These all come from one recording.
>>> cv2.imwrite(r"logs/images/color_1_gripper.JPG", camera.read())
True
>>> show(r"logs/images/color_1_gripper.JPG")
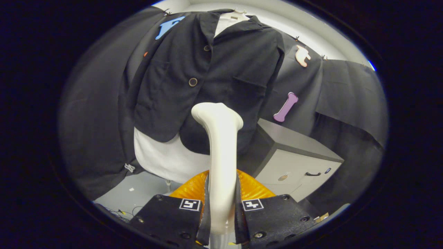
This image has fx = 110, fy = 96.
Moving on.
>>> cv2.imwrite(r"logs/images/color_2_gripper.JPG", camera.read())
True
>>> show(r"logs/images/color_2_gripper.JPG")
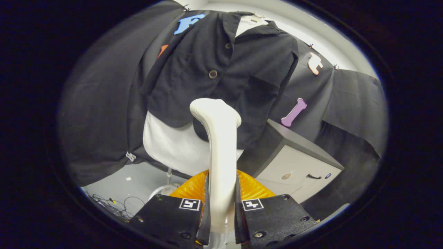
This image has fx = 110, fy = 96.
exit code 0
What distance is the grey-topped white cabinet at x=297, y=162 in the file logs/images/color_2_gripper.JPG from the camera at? 10.4 inches
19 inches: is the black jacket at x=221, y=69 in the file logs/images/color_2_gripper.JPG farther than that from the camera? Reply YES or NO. NO
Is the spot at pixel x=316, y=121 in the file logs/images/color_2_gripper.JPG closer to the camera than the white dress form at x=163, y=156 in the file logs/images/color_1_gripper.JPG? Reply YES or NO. NO
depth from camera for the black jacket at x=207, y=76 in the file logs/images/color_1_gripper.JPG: 9.6 inches
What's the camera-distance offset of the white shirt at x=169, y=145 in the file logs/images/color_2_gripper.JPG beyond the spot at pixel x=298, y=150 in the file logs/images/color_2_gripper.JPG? 2.1 inches
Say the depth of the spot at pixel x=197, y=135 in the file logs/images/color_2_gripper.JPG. 11.9 inches
